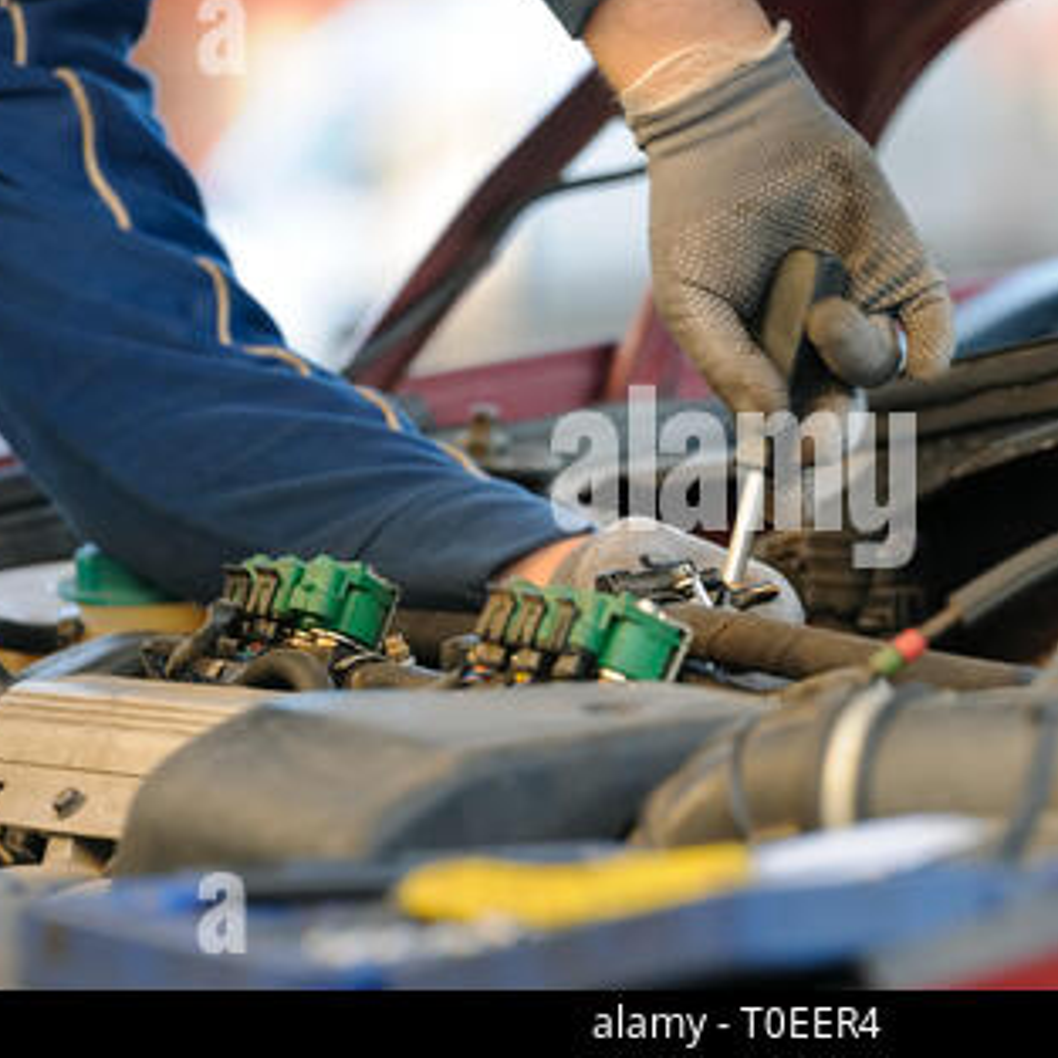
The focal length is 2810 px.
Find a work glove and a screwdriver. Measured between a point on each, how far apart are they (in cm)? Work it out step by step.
Work glove: at (768, 211), depth ≈ 135.7 cm
Screwdriver: at (799, 380), depth ≈ 135.6 cm
Offset in the image plane ≈ 8.3 cm
Depth offset = 135.7 - 135.6 = 0.1 cm
Total distance = sqrt(offset in the image plane^2 + depth offset^2) = sqrt(8.3^2 + 0.1^2) = 8.3 cm
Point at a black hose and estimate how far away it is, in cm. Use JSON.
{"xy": [755, 647], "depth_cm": 123.9}
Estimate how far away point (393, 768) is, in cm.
93.3
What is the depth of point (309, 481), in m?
1.571
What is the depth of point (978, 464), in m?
1.564
